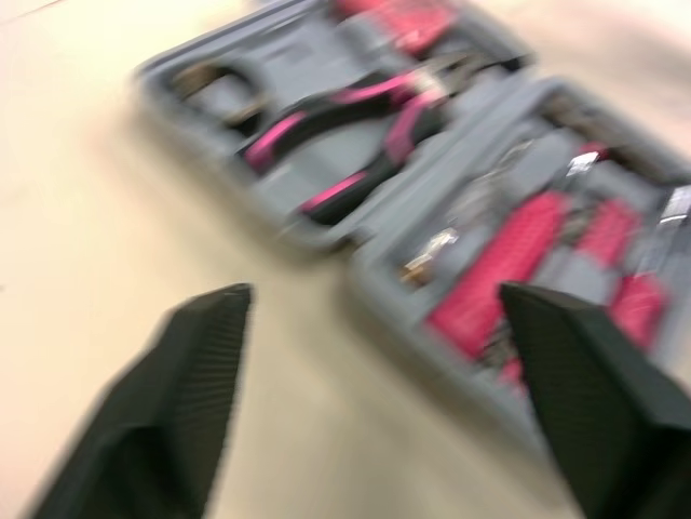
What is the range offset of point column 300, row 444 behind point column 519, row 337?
By about 4.7 cm.

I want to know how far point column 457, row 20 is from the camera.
The camera is 25.6 cm from point column 457, row 20.

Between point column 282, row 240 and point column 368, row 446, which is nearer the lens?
Point column 368, row 446 is in front.

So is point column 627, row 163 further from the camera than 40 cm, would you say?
nope

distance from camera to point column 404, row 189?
Approximately 18.6 cm.

